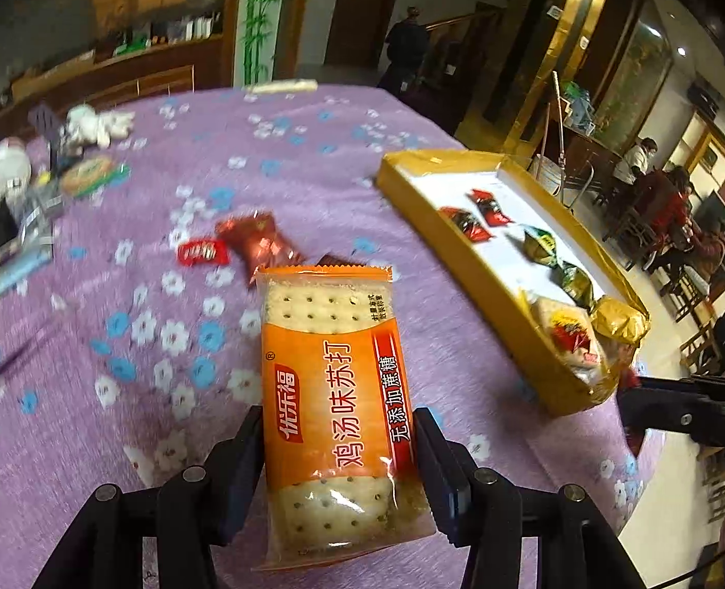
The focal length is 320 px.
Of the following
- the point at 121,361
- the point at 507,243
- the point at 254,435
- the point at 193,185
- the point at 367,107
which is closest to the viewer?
the point at 254,435

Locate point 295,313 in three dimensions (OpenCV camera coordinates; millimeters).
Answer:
(-26, 7, 120)

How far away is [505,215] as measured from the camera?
0.359m

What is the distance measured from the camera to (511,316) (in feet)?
0.755

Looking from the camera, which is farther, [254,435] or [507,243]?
[507,243]

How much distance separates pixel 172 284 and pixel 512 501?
0.794ft

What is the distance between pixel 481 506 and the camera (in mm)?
63

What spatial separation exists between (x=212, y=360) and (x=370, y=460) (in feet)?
0.437

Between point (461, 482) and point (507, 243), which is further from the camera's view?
point (507, 243)

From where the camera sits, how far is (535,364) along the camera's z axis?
21.9 centimetres

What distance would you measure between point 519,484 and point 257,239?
261 millimetres

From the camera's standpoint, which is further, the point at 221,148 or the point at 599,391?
the point at 221,148

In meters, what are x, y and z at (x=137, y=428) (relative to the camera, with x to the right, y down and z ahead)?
(-0.134, 0.077, 0.139)

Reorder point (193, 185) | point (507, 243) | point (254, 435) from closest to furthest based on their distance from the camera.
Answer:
point (254, 435)
point (193, 185)
point (507, 243)

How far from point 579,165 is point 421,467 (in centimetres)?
344.2

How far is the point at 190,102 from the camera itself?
0.427 metres

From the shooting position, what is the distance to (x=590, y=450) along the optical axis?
195mm

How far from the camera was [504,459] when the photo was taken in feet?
0.601

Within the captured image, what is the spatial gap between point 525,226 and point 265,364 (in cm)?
32.4

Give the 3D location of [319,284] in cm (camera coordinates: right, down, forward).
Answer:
(-1.8, -0.4, 13.1)

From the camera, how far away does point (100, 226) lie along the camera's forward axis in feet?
0.749

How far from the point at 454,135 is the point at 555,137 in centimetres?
78.4

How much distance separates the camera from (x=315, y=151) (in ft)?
1.255
